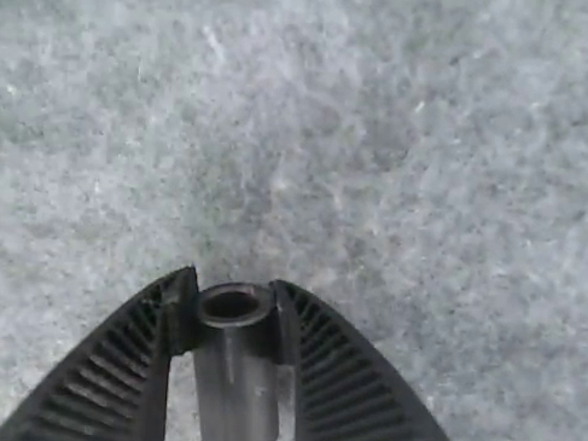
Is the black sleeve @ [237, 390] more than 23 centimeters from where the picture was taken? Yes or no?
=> No.
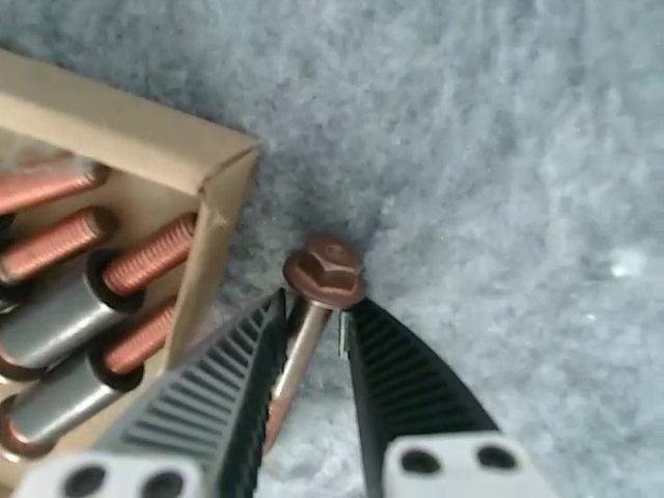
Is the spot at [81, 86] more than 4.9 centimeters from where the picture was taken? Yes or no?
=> Yes.
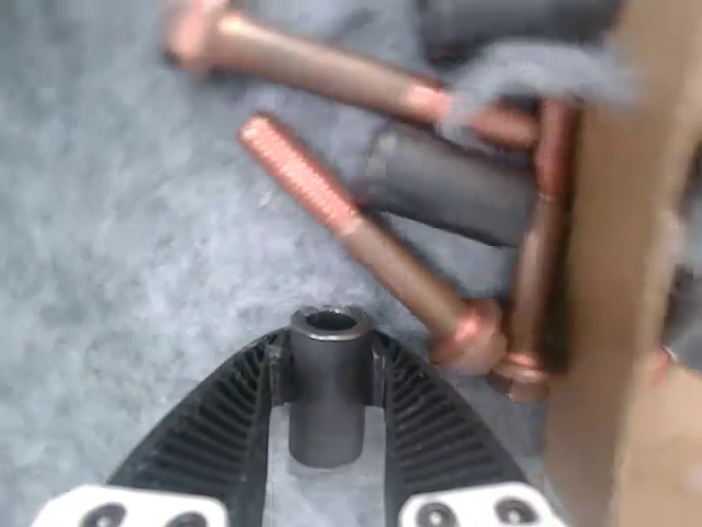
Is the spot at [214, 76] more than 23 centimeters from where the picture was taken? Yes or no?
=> No.
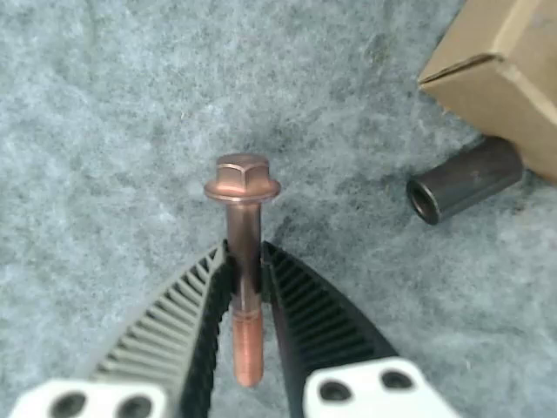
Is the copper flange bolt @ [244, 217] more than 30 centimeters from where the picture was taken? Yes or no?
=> No.
